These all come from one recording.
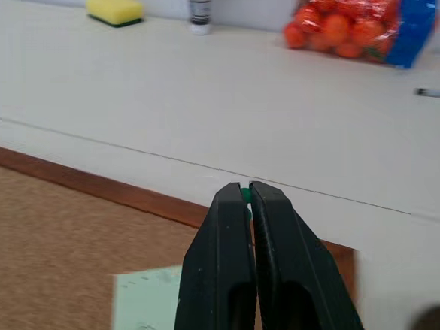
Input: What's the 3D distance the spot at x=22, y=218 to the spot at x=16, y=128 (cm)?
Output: 13.4
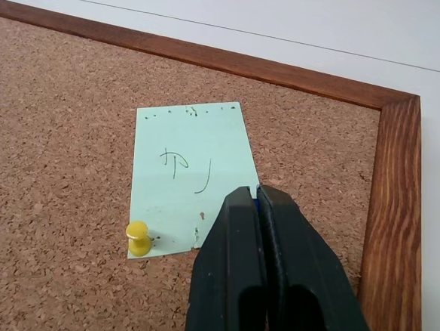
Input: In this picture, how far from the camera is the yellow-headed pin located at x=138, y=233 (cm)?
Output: 9.4
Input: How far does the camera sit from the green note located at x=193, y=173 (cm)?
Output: 12.3
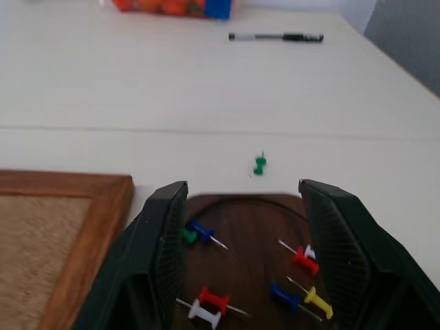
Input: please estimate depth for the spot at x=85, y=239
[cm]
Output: 13.7
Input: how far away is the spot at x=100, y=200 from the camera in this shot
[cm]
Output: 15.5
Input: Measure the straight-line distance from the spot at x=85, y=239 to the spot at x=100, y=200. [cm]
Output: 2.5
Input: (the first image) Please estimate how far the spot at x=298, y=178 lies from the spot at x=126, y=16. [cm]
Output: 47.0
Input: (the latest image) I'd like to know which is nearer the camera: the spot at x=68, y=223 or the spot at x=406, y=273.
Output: spot at x=406, y=273
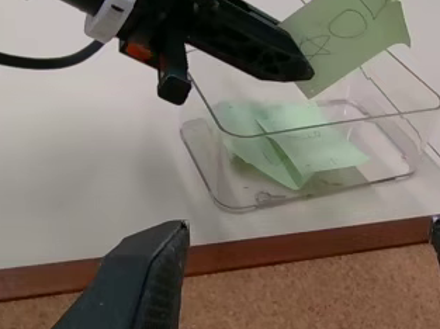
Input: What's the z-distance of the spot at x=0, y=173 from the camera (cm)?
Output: 33.0
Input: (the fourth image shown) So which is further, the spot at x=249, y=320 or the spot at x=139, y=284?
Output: spot at x=249, y=320
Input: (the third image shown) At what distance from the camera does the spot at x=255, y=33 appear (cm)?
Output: 42.3
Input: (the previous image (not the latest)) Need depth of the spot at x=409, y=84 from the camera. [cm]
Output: 33.3
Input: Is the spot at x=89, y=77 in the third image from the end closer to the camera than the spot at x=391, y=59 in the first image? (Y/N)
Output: Y.
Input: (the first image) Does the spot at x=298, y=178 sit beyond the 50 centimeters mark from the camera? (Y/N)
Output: N.
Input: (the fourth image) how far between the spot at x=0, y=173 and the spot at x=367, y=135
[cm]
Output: 23.1
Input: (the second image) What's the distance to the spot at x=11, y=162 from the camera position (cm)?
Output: 12.6
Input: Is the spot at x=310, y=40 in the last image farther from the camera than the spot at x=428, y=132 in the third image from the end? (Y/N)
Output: Y.
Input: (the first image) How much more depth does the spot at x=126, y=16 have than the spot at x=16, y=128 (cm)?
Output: 25.5
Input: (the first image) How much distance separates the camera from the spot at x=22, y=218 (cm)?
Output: 19.2
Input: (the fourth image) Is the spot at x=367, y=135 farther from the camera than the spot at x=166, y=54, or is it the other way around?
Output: spot at x=367, y=135
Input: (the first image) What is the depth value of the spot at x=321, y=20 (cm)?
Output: 45.3
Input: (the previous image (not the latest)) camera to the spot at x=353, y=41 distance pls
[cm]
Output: 43.6
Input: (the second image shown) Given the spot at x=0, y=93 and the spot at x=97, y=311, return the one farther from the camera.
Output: spot at x=0, y=93
